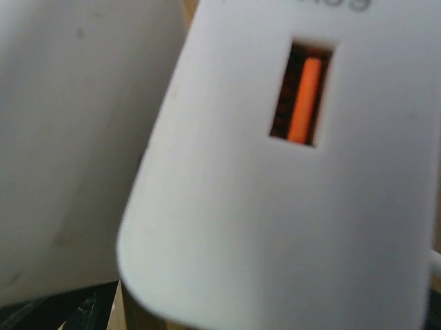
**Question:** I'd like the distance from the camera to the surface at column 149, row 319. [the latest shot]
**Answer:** 9.8 cm

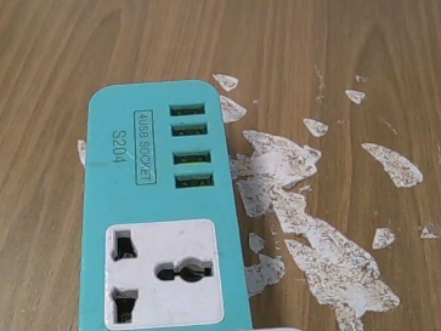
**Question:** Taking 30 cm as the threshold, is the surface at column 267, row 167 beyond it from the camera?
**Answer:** no

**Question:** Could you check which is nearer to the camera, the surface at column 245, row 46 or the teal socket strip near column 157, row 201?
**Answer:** the teal socket strip near column 157, row 201

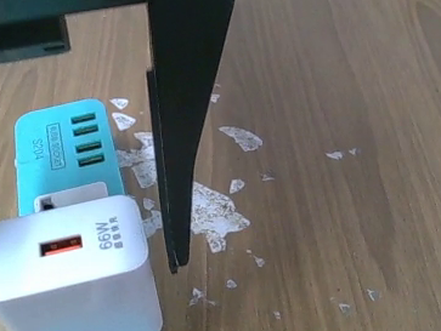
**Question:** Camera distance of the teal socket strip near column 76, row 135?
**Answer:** 24.0 cm

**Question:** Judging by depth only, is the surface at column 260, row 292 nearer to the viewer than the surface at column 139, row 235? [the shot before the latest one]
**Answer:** no

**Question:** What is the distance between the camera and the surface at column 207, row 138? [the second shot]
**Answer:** 16.6 cm

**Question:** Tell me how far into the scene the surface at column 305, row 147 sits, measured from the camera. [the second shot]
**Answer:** 20.5 cm

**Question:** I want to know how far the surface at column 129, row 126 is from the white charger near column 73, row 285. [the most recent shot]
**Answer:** 16.9 cm

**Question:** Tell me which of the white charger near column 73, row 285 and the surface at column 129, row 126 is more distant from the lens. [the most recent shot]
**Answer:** the surface at column 129, row 126

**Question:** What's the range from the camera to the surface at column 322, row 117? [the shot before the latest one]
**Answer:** 21.6 cm

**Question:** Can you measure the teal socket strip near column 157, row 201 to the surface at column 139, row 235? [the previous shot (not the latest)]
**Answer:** 1.3 cm

